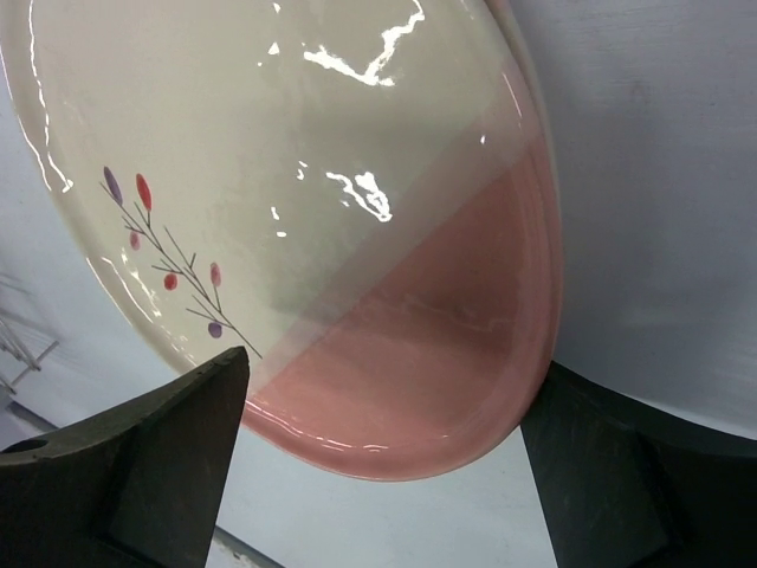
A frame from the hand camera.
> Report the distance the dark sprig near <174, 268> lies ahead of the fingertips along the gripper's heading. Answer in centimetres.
5.3
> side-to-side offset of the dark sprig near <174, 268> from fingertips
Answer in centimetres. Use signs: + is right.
-8.4
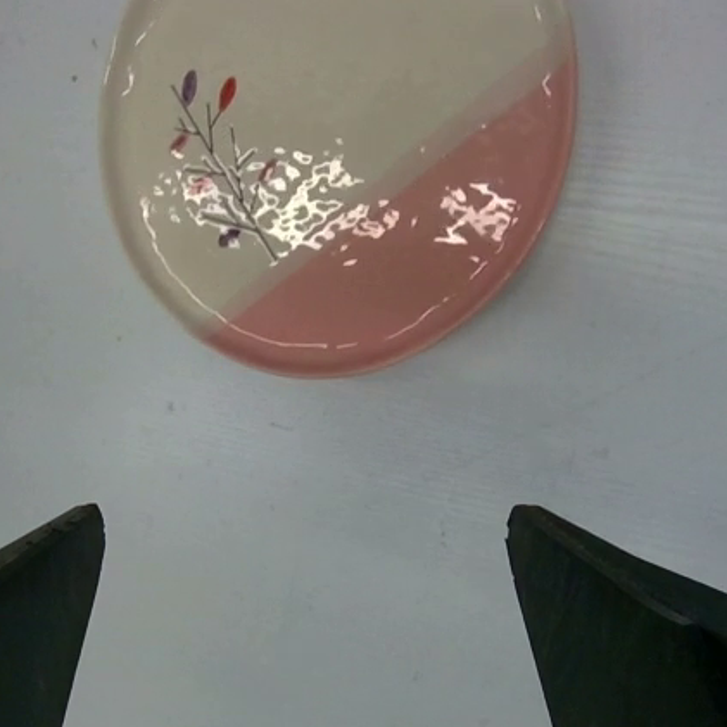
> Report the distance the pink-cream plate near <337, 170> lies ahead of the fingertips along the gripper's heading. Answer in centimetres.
19.3
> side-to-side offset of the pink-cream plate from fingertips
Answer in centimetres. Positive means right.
1.5
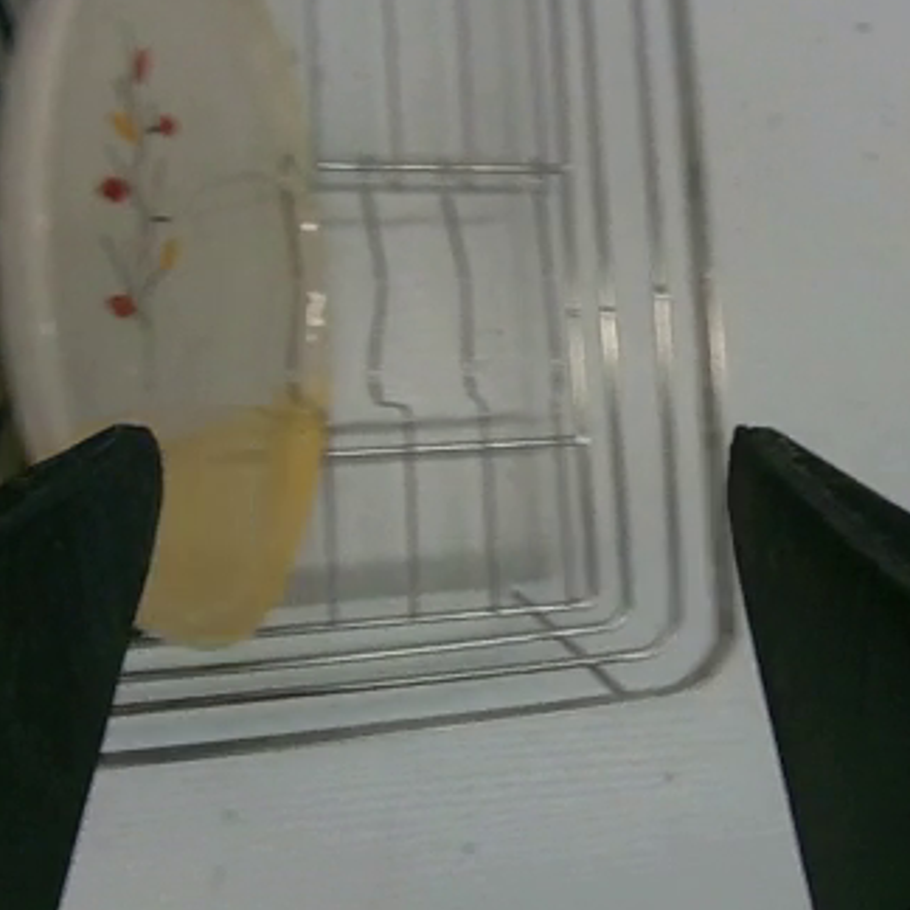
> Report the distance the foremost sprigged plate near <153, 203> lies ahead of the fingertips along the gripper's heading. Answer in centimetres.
11.2
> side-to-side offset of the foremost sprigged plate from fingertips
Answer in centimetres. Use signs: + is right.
-7.5
